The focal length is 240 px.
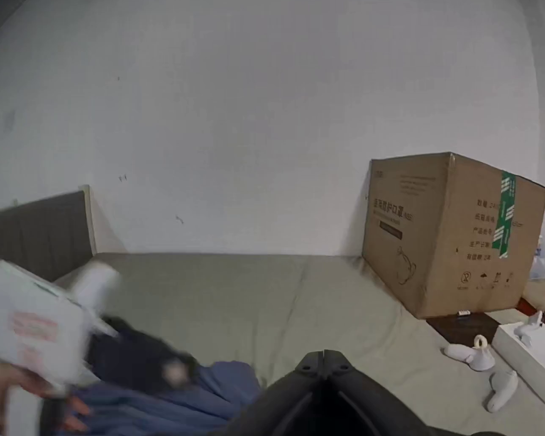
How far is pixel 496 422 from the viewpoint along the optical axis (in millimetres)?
179

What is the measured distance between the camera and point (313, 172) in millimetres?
1123

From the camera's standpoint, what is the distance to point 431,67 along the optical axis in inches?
38.55

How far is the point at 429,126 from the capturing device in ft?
3.450

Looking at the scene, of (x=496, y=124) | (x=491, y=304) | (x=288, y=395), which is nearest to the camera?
(x=288, y=395)

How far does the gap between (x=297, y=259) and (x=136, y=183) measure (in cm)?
91.5

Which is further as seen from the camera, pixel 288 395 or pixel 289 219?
pixel 289 219

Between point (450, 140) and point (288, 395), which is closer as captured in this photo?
point (288, 395)

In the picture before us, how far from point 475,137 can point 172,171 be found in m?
1.686

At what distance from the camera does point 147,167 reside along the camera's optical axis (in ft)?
3.703

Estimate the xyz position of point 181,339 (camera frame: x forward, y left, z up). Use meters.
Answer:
(0.514, 0.234, -0.281)

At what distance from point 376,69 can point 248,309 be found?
1.228 meters

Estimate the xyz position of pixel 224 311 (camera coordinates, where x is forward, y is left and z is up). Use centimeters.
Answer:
(65.0, 14.5, -25.9)

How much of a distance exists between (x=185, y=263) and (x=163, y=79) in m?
0.920

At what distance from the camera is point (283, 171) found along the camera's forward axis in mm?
1126

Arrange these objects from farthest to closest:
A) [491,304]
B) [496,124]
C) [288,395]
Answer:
1. [496,124]
2. [491,304]
3. [288,395]

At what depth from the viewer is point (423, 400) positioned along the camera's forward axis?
29.3 cm

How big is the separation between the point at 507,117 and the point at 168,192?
6.920 ft

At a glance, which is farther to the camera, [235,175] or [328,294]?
[235,175]

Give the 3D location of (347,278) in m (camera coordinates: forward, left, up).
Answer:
(0.877, -0.289, -0.235)

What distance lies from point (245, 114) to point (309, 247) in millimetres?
716

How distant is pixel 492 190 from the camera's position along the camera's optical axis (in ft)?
1.632

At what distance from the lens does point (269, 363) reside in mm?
441
